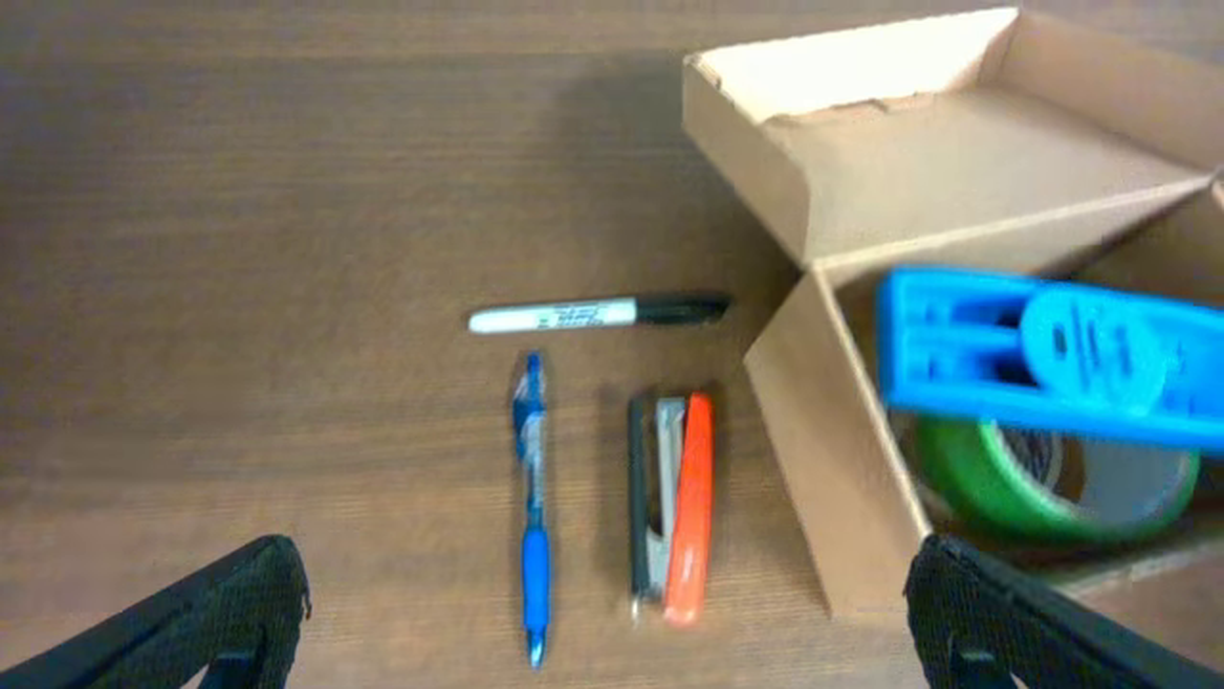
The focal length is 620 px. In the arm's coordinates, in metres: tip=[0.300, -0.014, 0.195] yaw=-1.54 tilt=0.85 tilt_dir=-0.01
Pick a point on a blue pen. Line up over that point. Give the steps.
Blue pen: at (532, 508)
Where the gripper would land: (591, 589)
Error right in the image ≈ -0.028 m
Error up in the image ≈ 0.036 m
Image right, in the arm's axes = (cos(yaw), sin(yaw)) = (cos(-1.54), sin(-1.54)) = (0.031, -1.000)
Image up, in the arm's axes = (-sin(yaw), cos(yaw)) = (1.000, 0.031)
Move = error right × image right + error up × image up = -0.028 × (0.031, -1.000) + 0.036 × (1.000, 0.031) = (0.035, 0.029) m
New position = tip + move = (0.300, -0.014) + (0.035, 0.029) = (0.335, 0.015) m
Distance to move = √(0.035² + 0.029²) = 0.045 m
Already lined up (within 0.02 m)? 0.045 ≥ 0.02, so no
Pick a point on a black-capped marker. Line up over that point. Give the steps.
Black-capped marker: at (597, 312)
Where the gripper would land: (591, 589)
Error right in the image ≈ 0.001 m
Error up in the image ≈ 0.136 m
Image right, in the arm's axes = (cos(yaw), sin(yaw)) = (cos(-1.54), sin(-1.54)) = (0.031, -1.000)
Image up, in the arm's axes = (-sin(yaw), cos(yaw)) = (1.000, 0.031)
Move = error right × image right + error up × image up = 0.001 × (0.031, -1.000) + 0.136 × (1.000, 0.031) = (0.136, 0.003) m
New position = tip + move = (0.300, -0.014) + (0.136, 0.003) = (0.436, -0.011) m
Distance to move = √(0.136² + 0.003²) = 0.136 m
Already lined up (within 0.02 m)? 0.136 ≥ 0.02, so no
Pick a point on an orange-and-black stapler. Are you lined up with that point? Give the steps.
Orange-and-black stapler: at (668, 502)
Where the gripper would land: (591, 589)
Error right in the image ≈ 0.035 m
Error up in the image ≈ 0.038 m
Image right, in the arm's axes = (cos(yaw), sin(yaw)) = (cos(-1.54), sin(-1.54)) = (0.031, -1.000)
Image up, in the arm's axes = (-sin(yaw), cos(yaw)) = (1.000, 0.031)
Move = error right × image right + error up × image up = 0.035 × (0.031, -1.000) + 0.038 × (1.000, 0.031) = (0.039, -0.034) m
New position = tip + move = (0.300, -0.014) + (0.039, -0.034) = (0.339, -0.048) m
Distance to move = √(0.039² + (-0.034)²) = 0.052 m
Lined up (within 0.02 m)? 0.052 ≥ 0.02, so no
